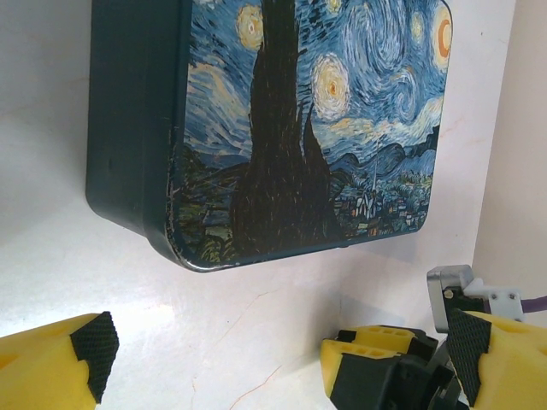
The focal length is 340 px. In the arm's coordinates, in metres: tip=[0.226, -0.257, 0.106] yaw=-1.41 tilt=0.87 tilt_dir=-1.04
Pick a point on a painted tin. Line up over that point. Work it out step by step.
Painted tin: at (282, 127)
Spot straight below the gripper: (134, 259)
Error right in the picture ≈ 0.017 m
Error up in the picture ≈ 0.056 m
Picture right, in the arm's axes = (cos(yaw), sin(yaw)) = (cos(-1.41), sin(-1.41)) = (0.160, -0.987)
Picture up, in the arm's axes = (-sin(yaw), cos(yaw)) = (0.987, 0.160)
Move = error right · picture right + error up · picture up = 0.017 · (0.160, -0.987) + 0.056 · (0.987, 0.160) = (0.058, -0.008) m
Target = tip + move = (0.226, -0.257) + (0.058, -0.008) = (0.284, -0.265) m
Length of the move = √(0.058² + (-0.008)²) = 0.059 m
Lined up already (within 0.02 m)? 0.059 ≥ 0.02, so no
